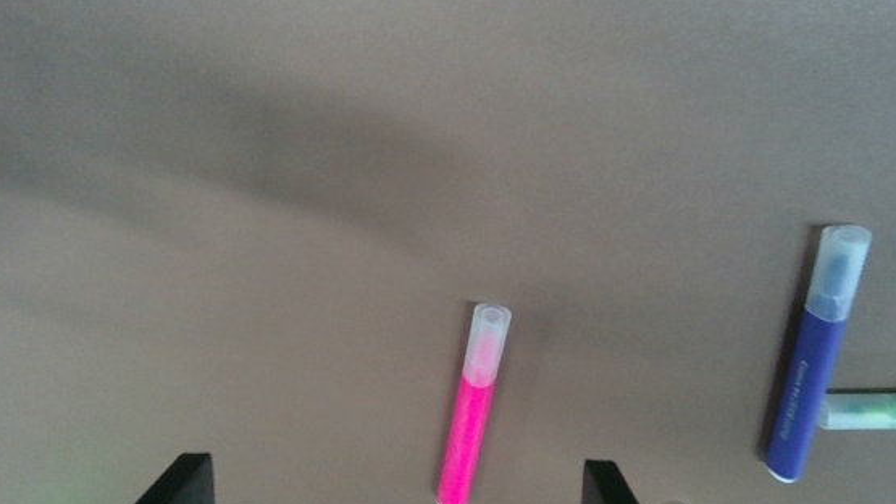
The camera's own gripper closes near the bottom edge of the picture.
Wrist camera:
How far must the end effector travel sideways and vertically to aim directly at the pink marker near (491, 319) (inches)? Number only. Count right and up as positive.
1.3, 1.2
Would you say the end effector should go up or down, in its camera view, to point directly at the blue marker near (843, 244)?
up
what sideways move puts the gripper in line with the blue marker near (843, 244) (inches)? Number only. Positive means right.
6.2
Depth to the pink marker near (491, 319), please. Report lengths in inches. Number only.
10.3
